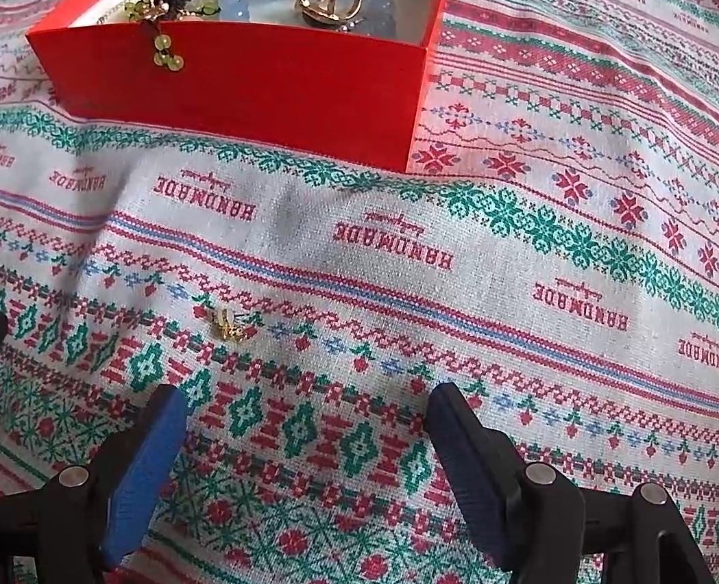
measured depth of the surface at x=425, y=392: 12.4 centimeters.
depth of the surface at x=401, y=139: 14.4 centimeters.
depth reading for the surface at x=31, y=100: 16.3 centimeters.
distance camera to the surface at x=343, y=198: 14.4 centimeters.
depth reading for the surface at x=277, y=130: 15.3 centimeters.
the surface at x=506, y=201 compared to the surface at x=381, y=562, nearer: The surface at x=381, y=562.
